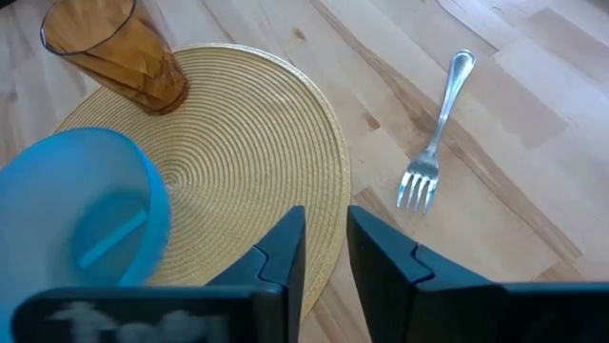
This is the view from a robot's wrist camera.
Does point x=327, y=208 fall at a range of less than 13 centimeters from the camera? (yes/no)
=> no
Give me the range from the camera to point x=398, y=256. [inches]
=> 2.8 inches
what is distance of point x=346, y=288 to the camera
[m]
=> 0.249 meters
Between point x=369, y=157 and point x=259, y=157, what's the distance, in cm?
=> 10.7 centimeters
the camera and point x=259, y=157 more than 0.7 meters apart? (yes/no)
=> no
